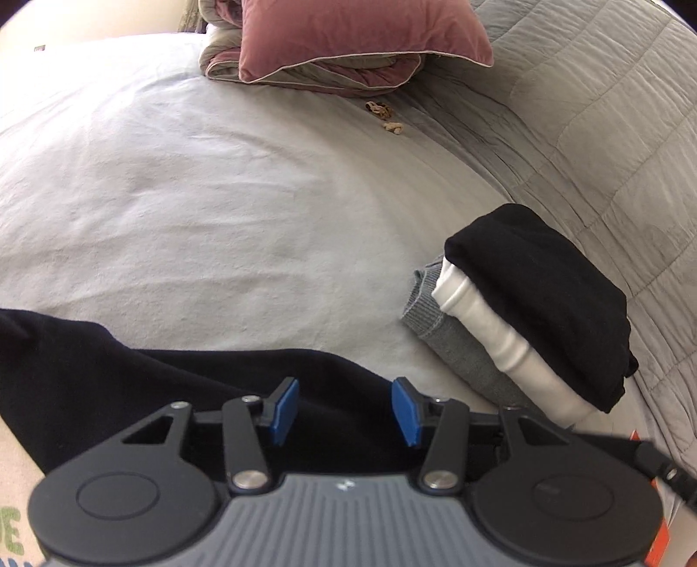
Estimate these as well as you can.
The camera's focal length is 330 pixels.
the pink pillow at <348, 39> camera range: 35.1 centimetres
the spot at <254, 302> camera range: 22.0 centimetres
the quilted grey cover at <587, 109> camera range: 35.7 centimetres
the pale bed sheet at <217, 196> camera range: 26.7 centimetres
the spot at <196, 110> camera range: 36.3 centimetres
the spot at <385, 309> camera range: 26.2 centimetres
